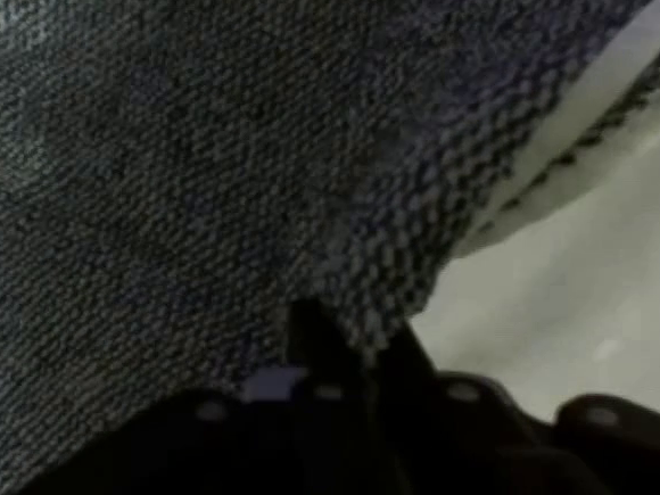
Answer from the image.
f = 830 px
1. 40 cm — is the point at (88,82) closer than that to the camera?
yes
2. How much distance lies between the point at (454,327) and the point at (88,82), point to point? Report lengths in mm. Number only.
145
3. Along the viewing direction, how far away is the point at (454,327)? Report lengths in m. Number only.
0.291
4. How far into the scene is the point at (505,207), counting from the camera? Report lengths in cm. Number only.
18.8
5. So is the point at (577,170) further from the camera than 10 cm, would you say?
yes
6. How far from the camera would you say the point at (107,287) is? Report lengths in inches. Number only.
8.9
